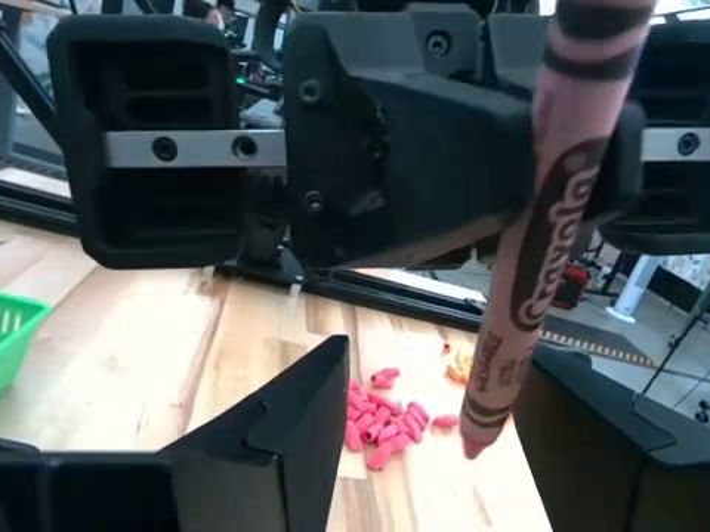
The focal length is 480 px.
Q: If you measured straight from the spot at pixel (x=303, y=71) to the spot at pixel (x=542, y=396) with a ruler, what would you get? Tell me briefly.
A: About 0.087 metres.
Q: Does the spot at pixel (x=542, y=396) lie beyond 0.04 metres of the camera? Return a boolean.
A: true
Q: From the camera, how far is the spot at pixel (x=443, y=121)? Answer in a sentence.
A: The camera is 0.069 metres from the spot at pixel (x=443, y=121).
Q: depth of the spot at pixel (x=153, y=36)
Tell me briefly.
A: 0.116 metres.
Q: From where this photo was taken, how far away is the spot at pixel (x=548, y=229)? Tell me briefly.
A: Somewhere near 0.059 metres.
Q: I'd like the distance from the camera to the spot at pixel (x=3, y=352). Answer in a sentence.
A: That's 0.296 metres.
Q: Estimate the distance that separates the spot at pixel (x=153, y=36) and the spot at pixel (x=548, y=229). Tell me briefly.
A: ~0.104 metres
